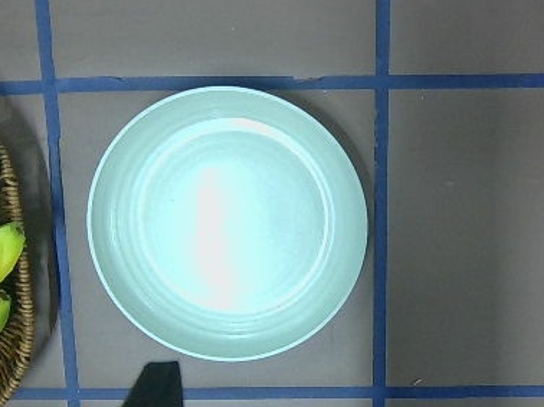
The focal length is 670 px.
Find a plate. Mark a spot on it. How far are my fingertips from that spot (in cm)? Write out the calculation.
Where the fingertips would meet: pixel (383, 374), depth ≈ 15.9 cm
Plate: pixel (229, 215), depth ≈ 49.4 cm
Forward = object depth - fingertip depth = 49.4 - 15.9 = 33.5 cm
Right of the fingertips ≈ -8.9 cm
Down from the fingertips ≈ -3.6 cm
Total distance = √(forward² + right² + down²) = √(33.5² + (-8.9)² + (-3.6)²) = 34.8 cm
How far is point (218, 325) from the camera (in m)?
0.50
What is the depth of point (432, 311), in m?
0.51
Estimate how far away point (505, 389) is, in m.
0.53
